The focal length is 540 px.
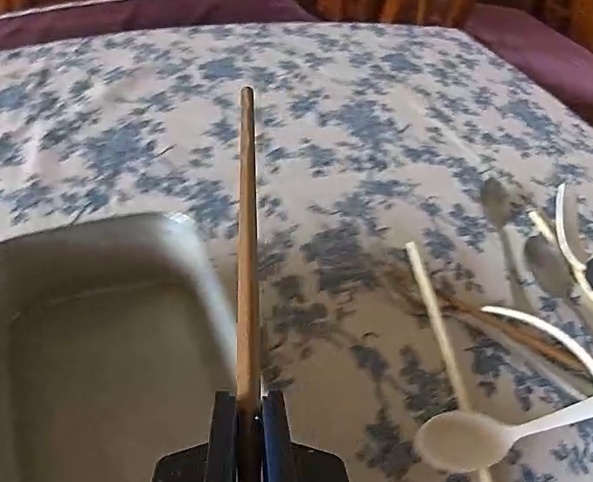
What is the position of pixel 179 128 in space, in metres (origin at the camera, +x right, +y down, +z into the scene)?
(-0.102, -0.101, 0.462)

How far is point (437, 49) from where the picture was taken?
0.71m

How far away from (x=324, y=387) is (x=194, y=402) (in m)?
0.07

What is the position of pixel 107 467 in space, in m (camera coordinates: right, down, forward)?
(-0.088, 0.107, 0.227)

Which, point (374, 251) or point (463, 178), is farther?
point (463, 178)

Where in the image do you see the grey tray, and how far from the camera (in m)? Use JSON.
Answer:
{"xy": [6, 380], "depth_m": 0.245}

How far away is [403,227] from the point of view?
0.39 meters

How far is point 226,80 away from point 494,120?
0.29 meters

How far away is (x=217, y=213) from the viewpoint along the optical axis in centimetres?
37.8

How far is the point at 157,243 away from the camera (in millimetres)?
297

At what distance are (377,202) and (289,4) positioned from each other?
2.811 feet

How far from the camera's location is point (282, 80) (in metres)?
0.56

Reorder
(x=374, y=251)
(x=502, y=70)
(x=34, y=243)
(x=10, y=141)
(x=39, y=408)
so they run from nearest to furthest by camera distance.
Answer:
(x=39, y=408)
(x=34, y=243)
(x=374, y=251)
(x=10, y=141)
(x=502, y=70)

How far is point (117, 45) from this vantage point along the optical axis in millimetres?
600

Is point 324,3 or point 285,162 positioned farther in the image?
point 324,3

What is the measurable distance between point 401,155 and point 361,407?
0.26m

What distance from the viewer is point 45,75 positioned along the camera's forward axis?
0.53 meters

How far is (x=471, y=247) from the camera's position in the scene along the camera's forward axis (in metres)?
0.39
